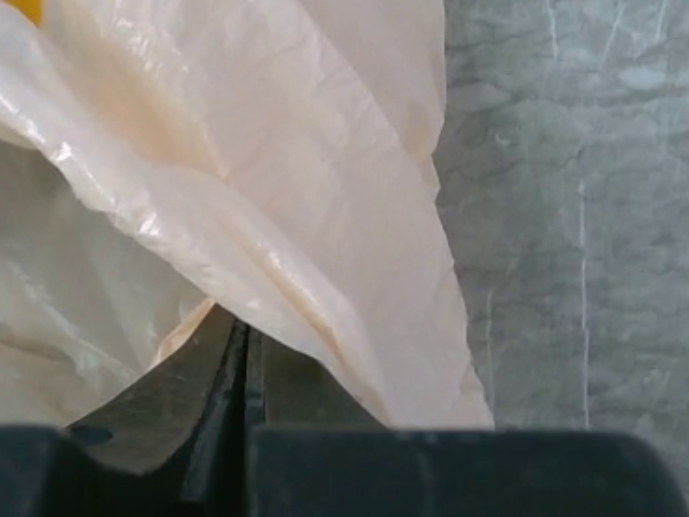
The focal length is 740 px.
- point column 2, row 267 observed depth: 244 mm.
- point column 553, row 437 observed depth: 35 mm.
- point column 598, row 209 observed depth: 185 mm.
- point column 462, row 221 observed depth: 196 mm.
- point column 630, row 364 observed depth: 182 mm.
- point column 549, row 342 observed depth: 188 mm.
